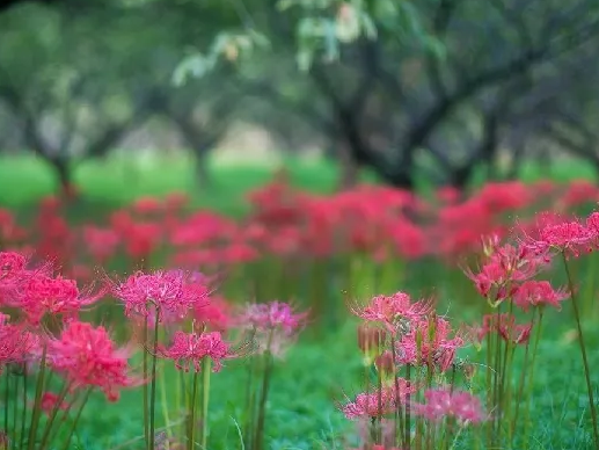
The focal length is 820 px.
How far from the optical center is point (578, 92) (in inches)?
569

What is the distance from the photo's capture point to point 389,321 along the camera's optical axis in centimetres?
223

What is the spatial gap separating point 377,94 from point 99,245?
36.8 feet

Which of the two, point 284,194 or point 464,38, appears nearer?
point 284,194

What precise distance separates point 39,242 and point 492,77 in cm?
594

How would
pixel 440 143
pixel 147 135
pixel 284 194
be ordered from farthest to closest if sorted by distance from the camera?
pixel 147 135
pixel 440 143
pixel 284 194

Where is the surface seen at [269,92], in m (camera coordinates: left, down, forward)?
(0.65, -2.83, 17.51)

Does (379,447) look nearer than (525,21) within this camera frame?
Yes

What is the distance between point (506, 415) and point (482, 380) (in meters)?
0.28

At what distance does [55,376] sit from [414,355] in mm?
3979

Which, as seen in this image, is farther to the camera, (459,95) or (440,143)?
(440,143)

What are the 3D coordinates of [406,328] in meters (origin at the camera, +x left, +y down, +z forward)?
(-0.32, 0.31, 2.48)

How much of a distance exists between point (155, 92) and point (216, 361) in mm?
19417

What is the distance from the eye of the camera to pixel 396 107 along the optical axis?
15836mm

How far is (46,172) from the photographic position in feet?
103

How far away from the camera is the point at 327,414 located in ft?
13.9

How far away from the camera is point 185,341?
2.36 metres

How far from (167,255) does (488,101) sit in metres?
6.66

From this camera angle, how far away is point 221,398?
5.14 m

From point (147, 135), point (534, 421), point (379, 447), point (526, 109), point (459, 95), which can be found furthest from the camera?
point (147, 135)

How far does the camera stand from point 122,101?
2480 centimetres

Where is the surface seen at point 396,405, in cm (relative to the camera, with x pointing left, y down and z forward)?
(-26, 49, 226)

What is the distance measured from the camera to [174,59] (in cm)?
2023
